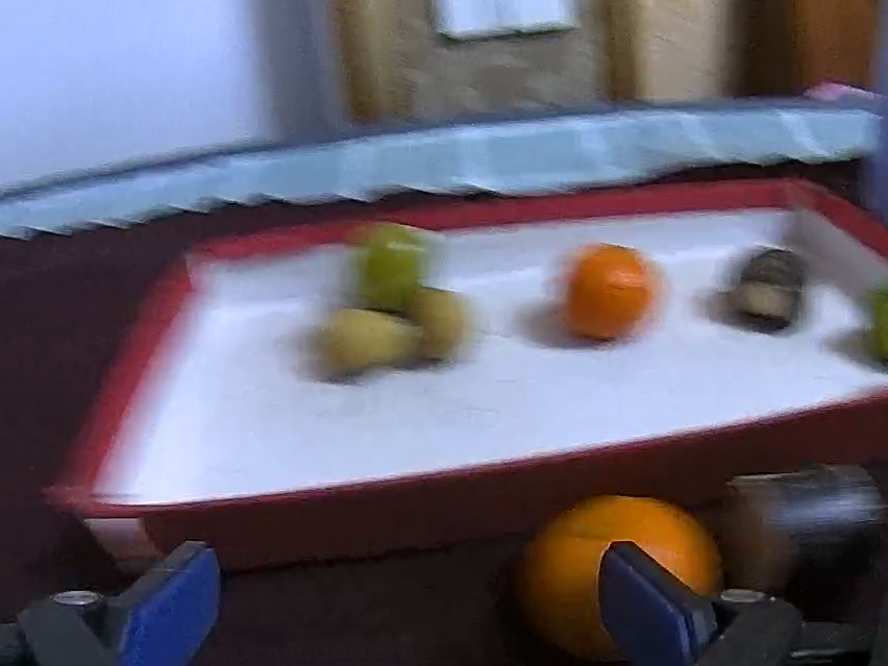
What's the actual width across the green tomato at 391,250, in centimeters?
2.7 cm.
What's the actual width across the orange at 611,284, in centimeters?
3.5 cm.
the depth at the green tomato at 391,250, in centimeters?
29.6 cm.
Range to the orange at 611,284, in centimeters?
29.6 cm.
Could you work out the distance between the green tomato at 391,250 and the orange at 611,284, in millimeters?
86 mm.
